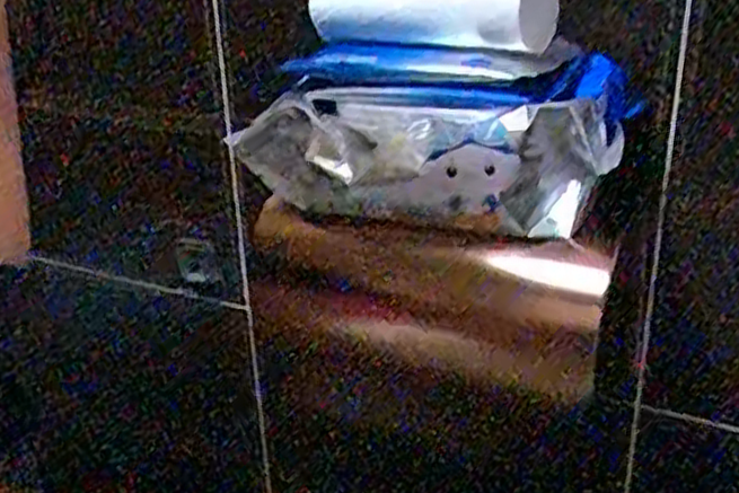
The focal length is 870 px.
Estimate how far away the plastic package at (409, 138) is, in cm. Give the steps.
Edges: (226, 140), (623, 140)
Real size ≈ 21.1 cm
Size in the image = 623 − 226 = 397 px
Distance = focal length × real size ÷ size in the image = 870 × 21.1 ÷ 397 = 46.2 cm
